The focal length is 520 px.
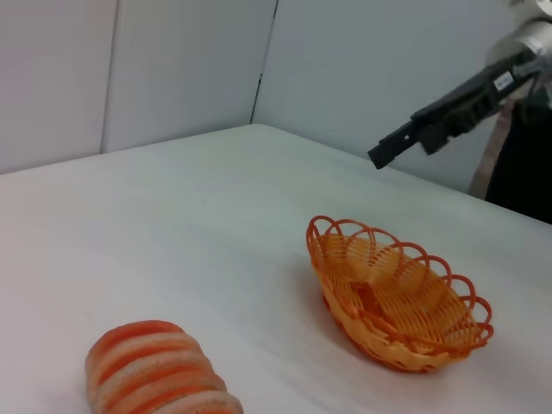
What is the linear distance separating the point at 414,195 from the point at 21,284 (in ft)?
1.765

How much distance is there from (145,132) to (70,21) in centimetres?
18.3

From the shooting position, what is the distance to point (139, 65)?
1.905ft

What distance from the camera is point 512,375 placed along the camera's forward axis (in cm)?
37.9

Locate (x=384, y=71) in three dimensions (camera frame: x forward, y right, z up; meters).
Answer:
(0.798, 0.172, 0.209)

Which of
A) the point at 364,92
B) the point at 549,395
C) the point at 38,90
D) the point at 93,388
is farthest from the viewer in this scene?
the point at 364,92

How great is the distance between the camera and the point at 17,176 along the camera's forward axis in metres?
0.481

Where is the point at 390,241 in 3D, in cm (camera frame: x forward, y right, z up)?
(55.2, 12.6, -3.4)

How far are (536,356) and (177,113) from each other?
1.605 feet

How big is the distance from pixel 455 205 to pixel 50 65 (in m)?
0.536

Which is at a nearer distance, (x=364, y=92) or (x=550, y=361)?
(x=550, y=361)

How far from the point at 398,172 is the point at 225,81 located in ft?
0.989

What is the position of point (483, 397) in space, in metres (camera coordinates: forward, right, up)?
(0.347, 0.139, -0.123)

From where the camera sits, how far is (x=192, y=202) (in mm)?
525

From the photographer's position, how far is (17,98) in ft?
1.504

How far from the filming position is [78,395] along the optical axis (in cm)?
26.7

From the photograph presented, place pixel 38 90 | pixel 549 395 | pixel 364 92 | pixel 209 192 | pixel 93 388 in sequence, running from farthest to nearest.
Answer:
pixel 364 92 > pixel 209 192 > pixel 38 90 > pixel 549 395 > pixel 93 388

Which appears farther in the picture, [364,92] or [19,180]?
[364,92]

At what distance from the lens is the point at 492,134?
781mm

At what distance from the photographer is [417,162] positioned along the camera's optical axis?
823 mm

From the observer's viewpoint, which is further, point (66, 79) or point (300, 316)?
point (66, 79)

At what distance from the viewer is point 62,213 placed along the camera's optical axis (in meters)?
0.438

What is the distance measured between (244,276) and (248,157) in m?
0.320
